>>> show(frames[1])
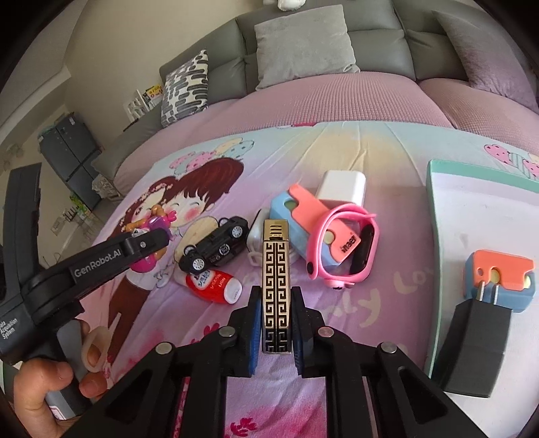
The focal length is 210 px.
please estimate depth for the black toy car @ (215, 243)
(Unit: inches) ~7.0 in
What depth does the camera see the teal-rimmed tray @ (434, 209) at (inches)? ~4.4 in
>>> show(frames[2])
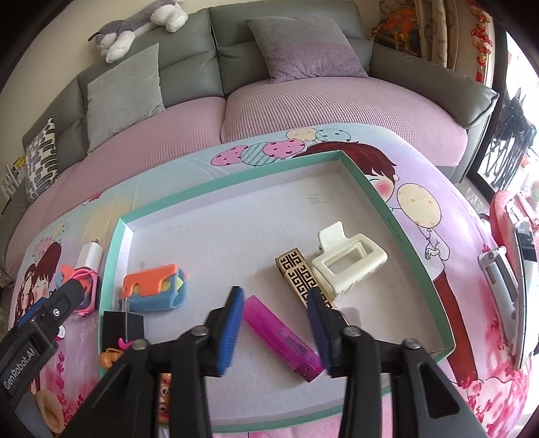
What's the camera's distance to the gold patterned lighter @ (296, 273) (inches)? ~6.2 in
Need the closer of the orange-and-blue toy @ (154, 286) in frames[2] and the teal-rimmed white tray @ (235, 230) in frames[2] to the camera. the orange-and-blue toy
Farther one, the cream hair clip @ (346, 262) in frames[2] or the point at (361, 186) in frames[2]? the point at (361, 186) in frames[2]
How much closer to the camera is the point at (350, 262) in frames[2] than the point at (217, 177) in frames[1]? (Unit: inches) 5.7 in
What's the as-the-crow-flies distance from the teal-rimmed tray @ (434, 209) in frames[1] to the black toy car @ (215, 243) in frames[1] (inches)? ~7.0 in
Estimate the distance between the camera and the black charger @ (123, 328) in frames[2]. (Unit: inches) ~5.1 in
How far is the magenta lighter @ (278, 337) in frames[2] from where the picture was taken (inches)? ~5.5 in
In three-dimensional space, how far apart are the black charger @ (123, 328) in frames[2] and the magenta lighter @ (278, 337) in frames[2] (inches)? ~5.2 in
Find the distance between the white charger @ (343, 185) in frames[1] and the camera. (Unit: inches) ~6.6 in
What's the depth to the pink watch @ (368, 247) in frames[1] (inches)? ~5.4 in
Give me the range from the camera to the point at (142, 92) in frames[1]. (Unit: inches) ~47.1 in
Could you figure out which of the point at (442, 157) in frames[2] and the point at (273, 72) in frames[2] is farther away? the point at (273, 72) in frames[2]
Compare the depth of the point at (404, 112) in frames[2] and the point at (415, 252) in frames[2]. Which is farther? the point at (404, 112) in frames[2]
